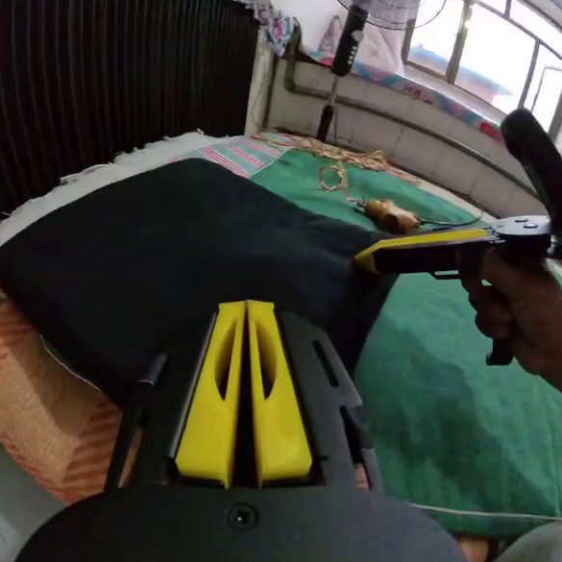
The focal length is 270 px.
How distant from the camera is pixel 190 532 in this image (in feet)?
0.119

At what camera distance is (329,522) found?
0.135 ft

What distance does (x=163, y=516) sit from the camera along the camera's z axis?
38 mm

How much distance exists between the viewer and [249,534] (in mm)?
38

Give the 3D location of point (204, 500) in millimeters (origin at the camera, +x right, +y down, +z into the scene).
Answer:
(-15, 45, 43)

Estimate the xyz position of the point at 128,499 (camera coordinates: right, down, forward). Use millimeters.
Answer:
(-32, 46, 40)

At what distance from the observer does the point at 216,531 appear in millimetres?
37

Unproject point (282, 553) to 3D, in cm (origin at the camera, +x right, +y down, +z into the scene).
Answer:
(0.2, 5.1, 3.4)

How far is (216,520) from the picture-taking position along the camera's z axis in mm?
39

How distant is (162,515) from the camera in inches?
1.51

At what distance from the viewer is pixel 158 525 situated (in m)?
0.036

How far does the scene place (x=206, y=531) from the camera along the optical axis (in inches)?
1.46
